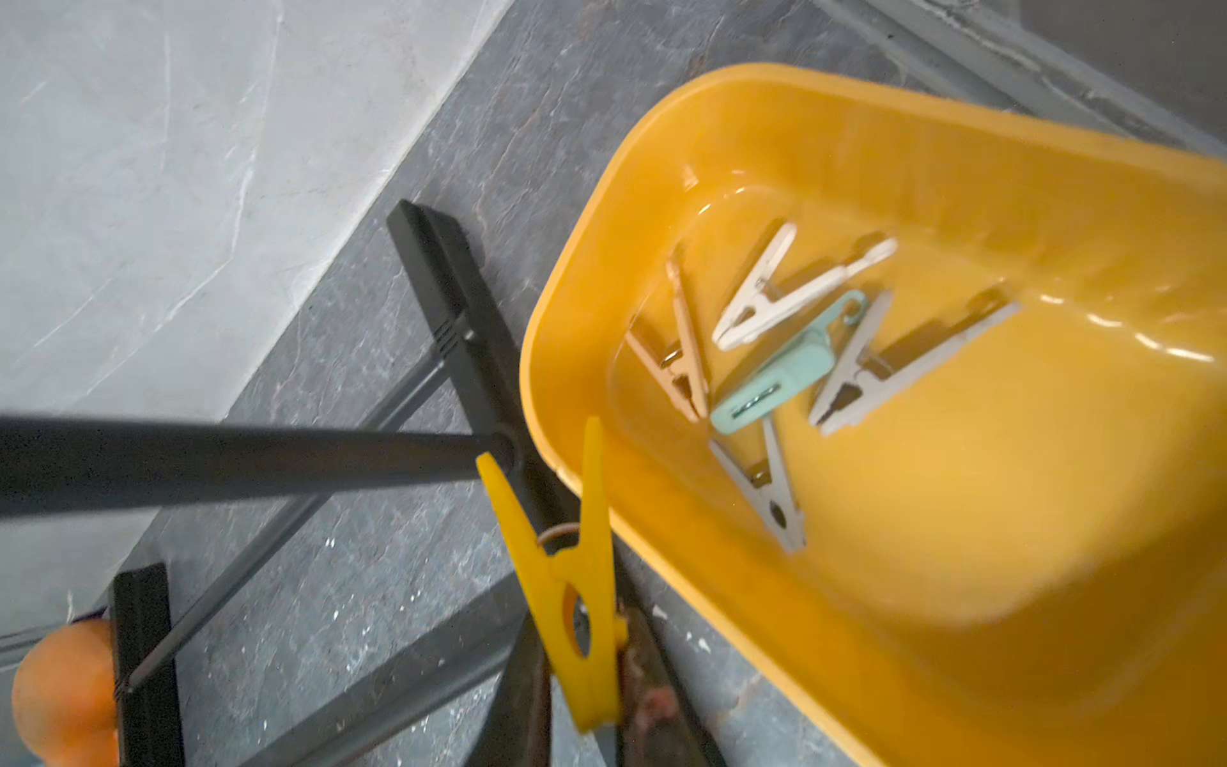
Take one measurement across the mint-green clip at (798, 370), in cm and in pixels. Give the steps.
True span ≈ 1.8 cm
Edges: (780, 349), (810, 384)
Apparent span = √((810 − 780)² + (384 − 349)²) = 46 px
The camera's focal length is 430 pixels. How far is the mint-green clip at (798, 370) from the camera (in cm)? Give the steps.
Depth = focal length × true span / apparent span = 430 × 1.8 / 46 = 16.8 cm
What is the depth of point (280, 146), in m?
0.321
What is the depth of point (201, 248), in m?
0.349
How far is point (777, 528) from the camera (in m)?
0.184
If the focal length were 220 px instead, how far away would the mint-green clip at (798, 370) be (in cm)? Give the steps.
Depth = focal length × true span / apparent span = 220 × 1.8 / 46 = 8.6 cm
